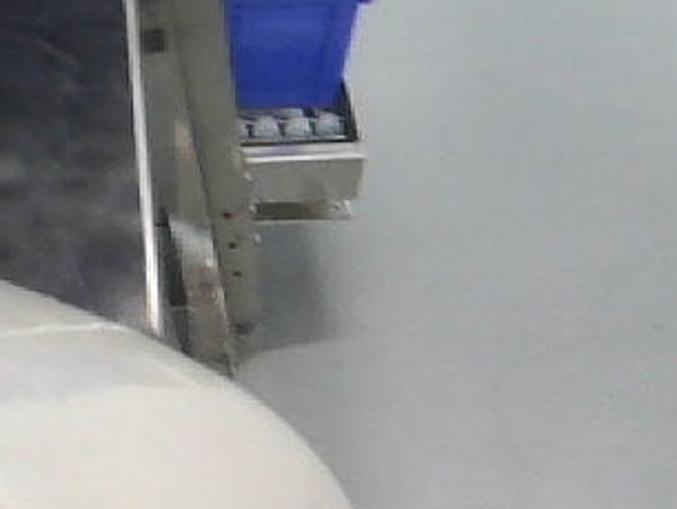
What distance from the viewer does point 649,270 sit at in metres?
1.347

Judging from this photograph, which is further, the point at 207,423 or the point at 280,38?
the point at 280,38

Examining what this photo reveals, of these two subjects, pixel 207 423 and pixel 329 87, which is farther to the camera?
pixel 329 87

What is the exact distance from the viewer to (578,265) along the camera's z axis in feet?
4.457

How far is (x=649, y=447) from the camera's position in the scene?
47.55 inches

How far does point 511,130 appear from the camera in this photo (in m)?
1.498

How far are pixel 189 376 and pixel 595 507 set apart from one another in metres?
1.109

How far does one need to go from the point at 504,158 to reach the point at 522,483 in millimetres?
466

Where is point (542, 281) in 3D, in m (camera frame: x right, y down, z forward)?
(0.250, 0.033, 1.349)

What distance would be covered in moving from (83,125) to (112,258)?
65 mm

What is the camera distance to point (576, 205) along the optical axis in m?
1.415

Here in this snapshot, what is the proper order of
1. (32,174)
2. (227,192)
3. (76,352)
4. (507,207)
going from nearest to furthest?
(76,352) < (32,174) < (227,192) < (507,207)

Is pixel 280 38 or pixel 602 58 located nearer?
pixel 280 38

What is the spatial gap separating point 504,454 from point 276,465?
112.4 cm

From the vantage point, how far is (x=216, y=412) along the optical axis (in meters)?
0.123

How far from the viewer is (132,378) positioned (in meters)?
0.114

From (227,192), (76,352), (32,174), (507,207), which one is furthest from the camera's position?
(507,207)

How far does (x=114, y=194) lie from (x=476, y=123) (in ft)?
3.838

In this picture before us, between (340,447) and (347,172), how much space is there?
31.3 centimetres

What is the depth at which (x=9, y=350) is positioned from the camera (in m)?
0.101

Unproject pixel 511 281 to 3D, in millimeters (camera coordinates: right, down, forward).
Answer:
(213, 33, 1352)

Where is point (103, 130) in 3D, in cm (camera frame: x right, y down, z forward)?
(-8.5, -4.5, 40.3)

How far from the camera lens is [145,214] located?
377 mm
